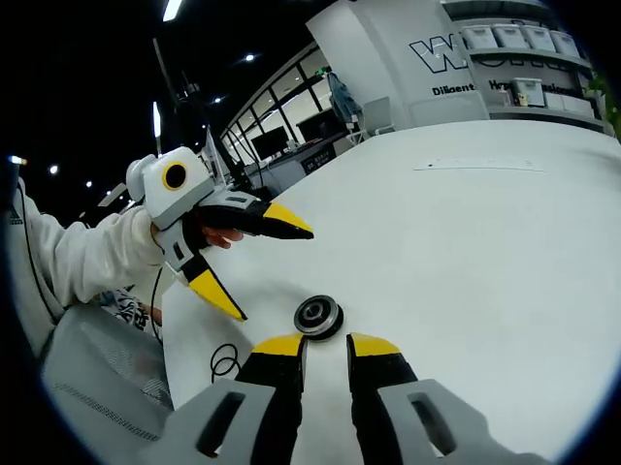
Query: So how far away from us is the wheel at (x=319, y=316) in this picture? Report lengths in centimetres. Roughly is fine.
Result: 16 cm.
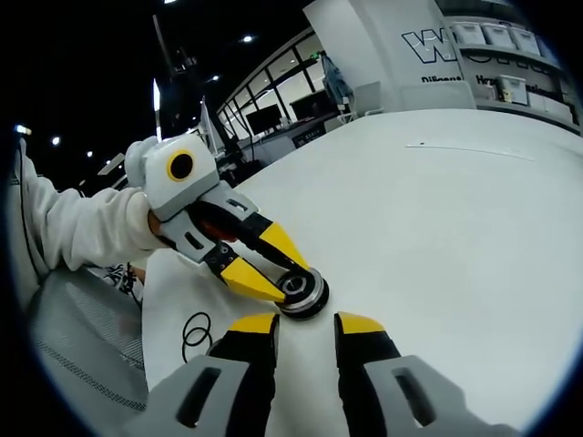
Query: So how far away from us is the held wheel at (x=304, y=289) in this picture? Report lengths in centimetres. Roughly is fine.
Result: 13 cm.
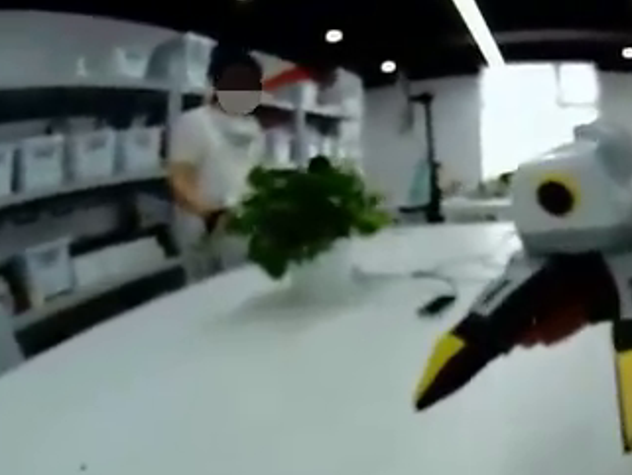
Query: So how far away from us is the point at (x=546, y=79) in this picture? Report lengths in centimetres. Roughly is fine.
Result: 460 cm.
